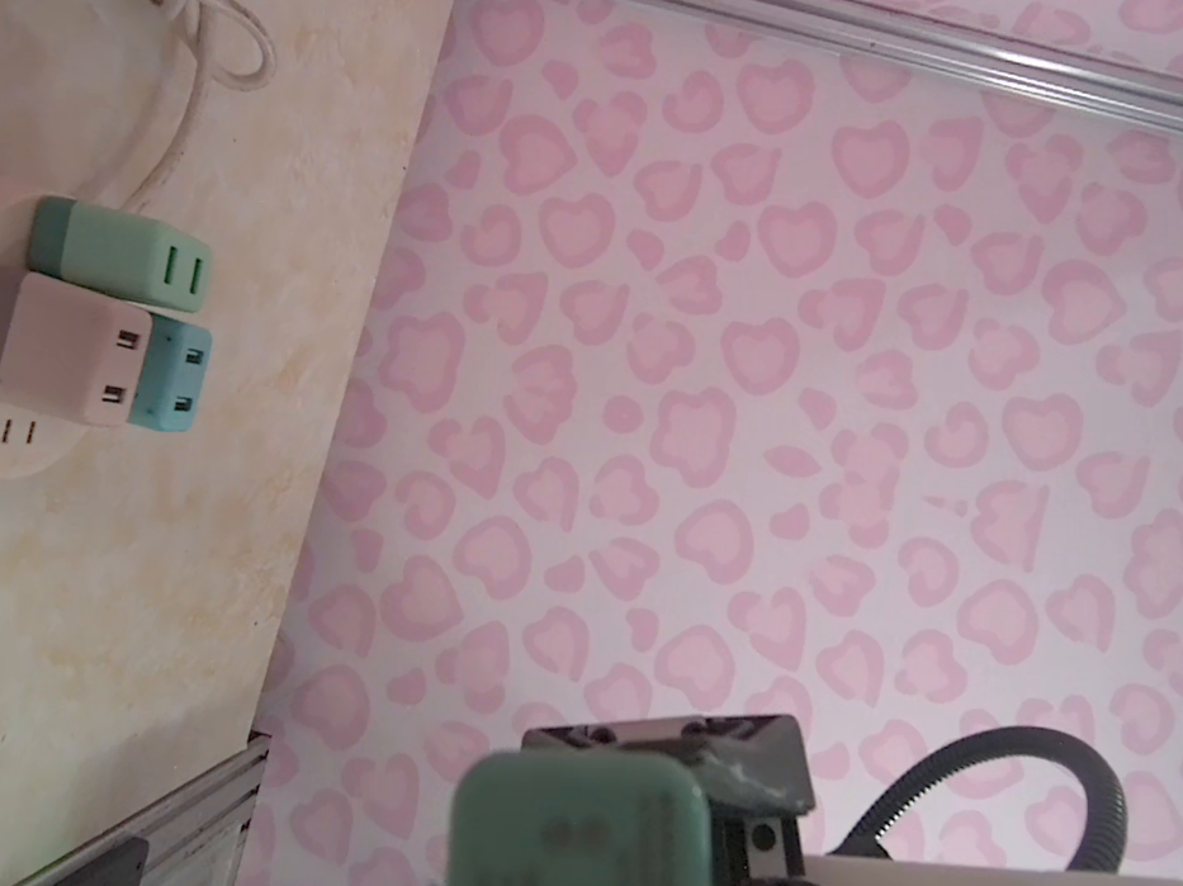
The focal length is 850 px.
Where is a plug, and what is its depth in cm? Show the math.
Pixel: (62, 344)
Edge pixels: (37, 410), (74, 287)
Span in pixels = sqrt((74 - 37)^2 + (410 - 287)^2) = 128 px
True span ≈ 4.0 cm
Depth = focal length * true span / span in pixels = 850 * 4.0 / 128 = 26.6 cm
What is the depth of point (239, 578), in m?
0.617
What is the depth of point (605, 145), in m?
0.814
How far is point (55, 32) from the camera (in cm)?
32.4
